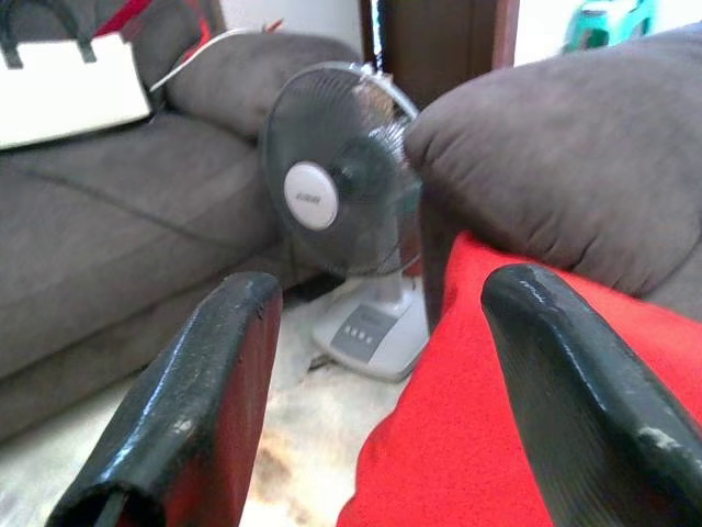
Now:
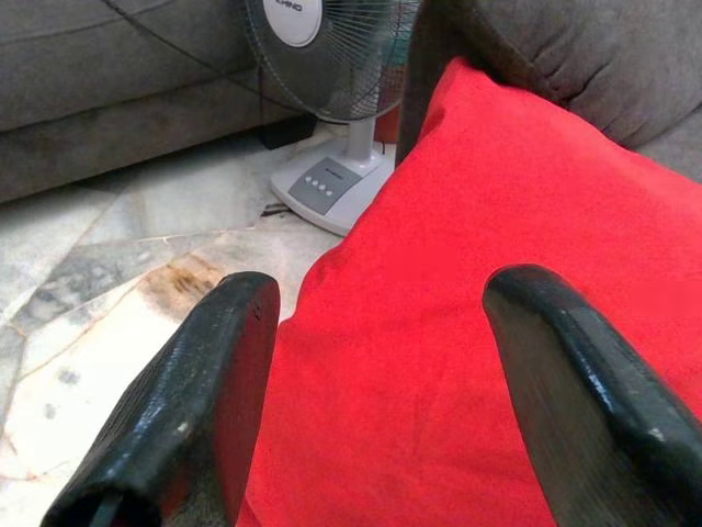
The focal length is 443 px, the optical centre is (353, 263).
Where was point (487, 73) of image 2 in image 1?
[492, 247]
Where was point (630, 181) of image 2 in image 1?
[648, 346]
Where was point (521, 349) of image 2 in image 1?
on the gripper
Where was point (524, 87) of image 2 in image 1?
[528, 260]
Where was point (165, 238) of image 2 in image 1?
hidden
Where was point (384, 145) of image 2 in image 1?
[413, 279]
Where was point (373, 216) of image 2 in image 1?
[415, 395]
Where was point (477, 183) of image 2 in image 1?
hidden
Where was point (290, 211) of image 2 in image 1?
[334, 362]
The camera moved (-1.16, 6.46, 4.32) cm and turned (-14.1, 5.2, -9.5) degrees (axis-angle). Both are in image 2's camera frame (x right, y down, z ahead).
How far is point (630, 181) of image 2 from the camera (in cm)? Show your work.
In image 1: (648, 346)
Lens distortion: small
With the camera's turn undone = (648, 346) rotated by (14.1, -5.2, 9.5) degrees = (579, 276)
Parallax in y = 276 − 181 = 95 px
Pixels from centre = 276 − 263 = 13 px
Depth = (focal length × move down − pixels from centre × move ahead) ÷ parallax = (443 × 6.46 − 13 × 4.32) ÷ 95 = (2861.78 − 56.16) ÷ 95 = 2805.62 ÷ 95 = 29.5 cm
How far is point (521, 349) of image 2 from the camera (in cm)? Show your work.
In image 1: it moves with the camera, so can't triangulate
Estimated depth ≈ 8.6 cm
